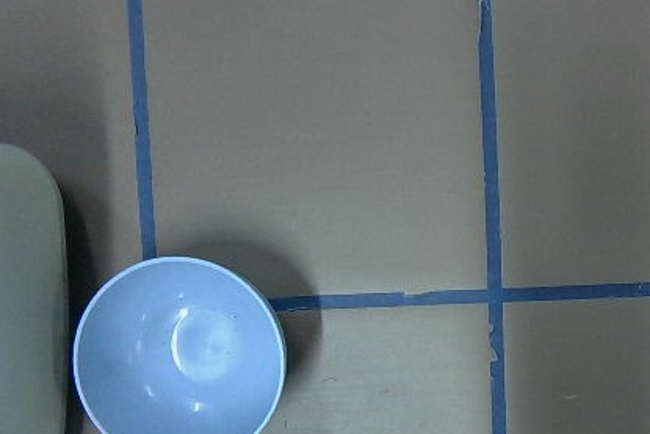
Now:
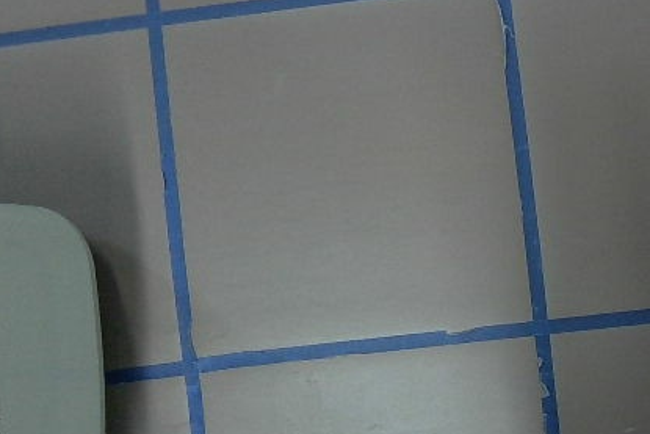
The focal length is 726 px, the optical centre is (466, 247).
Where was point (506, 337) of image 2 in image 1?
[460, 302]
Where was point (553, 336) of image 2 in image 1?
[506, 304]
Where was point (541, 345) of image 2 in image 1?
[493, 312]
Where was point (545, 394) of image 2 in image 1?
[494, 358]
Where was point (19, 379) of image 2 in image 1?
out of view
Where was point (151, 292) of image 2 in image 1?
[118, 236]
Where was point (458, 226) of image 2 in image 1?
[421, 192]
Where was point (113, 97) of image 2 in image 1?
[88, 40]
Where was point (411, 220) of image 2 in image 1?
[376, 183]
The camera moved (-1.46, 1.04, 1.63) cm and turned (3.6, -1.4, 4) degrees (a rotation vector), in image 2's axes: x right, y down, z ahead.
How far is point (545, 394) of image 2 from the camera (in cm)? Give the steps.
In image 1: (494, 358)
Lens distortion: small
Corrected for the turn = (494, 358) rotated by (-3.6, 1.4, -4) degrees = (522, 402)
Shift in x = 522 - 545 = -23 px
Pixels from centre = 522 - 466 = 56 px
Depth = (focal length × move right - pixels from centre × move ahead) / shift = (726 × (-1.46) - 56 × 1.63) / (-23) = (-1059.96 - 91.28) / (-23) = -1151.24 / (-23) = 50.1 cm
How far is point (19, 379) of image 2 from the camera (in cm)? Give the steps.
In image 1: out of view, so can't triangulate
Depth ≈ 40.9 cm
